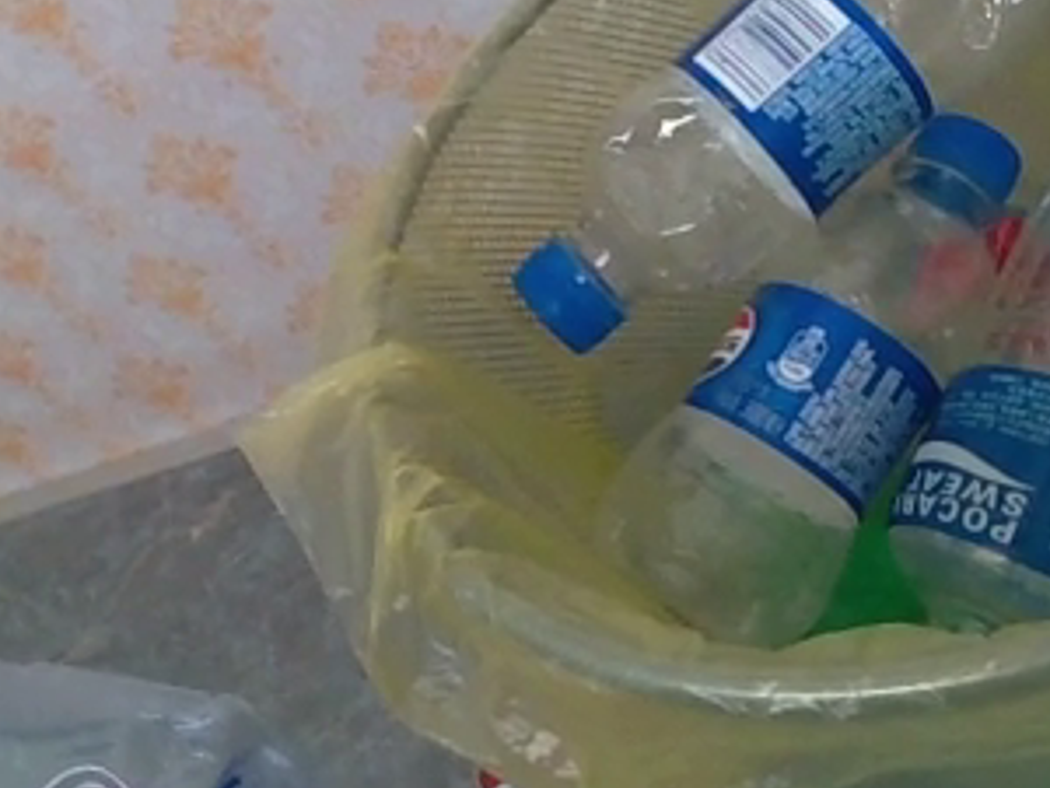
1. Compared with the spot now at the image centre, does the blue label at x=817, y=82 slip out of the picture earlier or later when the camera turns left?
earlier
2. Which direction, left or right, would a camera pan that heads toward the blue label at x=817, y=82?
right
